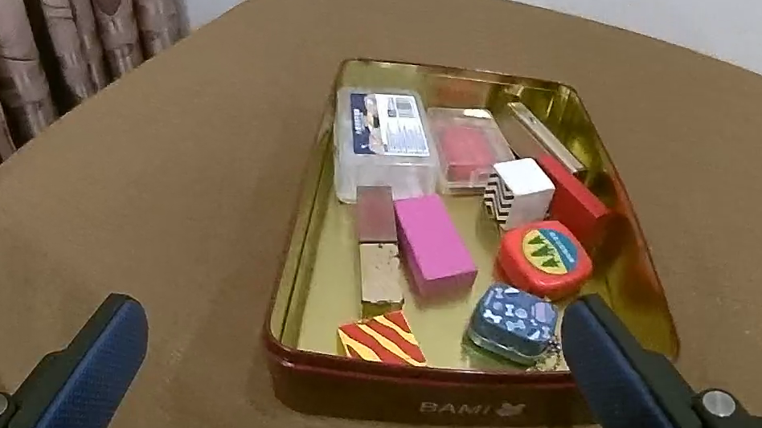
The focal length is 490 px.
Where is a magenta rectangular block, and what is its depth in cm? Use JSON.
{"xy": [435, 257], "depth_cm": 25.7}
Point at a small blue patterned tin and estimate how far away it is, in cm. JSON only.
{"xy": [513, 323], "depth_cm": 21.1}
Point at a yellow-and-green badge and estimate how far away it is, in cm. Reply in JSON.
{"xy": [545, 258], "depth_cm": 25.0}
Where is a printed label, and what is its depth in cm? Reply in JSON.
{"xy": [383, 144], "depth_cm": 31.4}
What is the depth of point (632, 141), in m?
0.40
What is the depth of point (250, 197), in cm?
33.4
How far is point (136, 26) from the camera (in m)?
0.86
